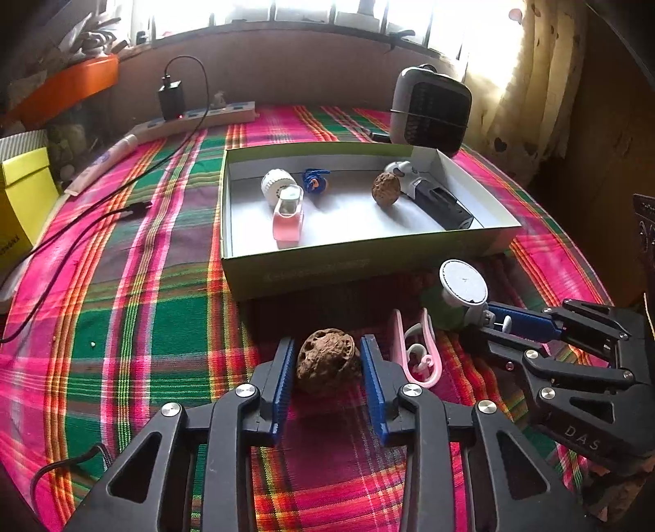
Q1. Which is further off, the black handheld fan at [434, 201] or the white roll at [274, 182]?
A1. Farther: the black handheld fan

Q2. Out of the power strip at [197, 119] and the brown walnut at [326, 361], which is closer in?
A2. The brown walnut, it seems.

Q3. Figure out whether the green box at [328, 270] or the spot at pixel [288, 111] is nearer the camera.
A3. That's the green box at [328, 270].

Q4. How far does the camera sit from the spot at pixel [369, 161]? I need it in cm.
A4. It's roughly 25.1 centimetres from the lens.

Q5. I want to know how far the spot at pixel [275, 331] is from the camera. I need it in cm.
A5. Roughly 13.4 centimetres from the viewpoint.

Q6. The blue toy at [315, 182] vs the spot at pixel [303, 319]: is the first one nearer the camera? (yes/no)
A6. No

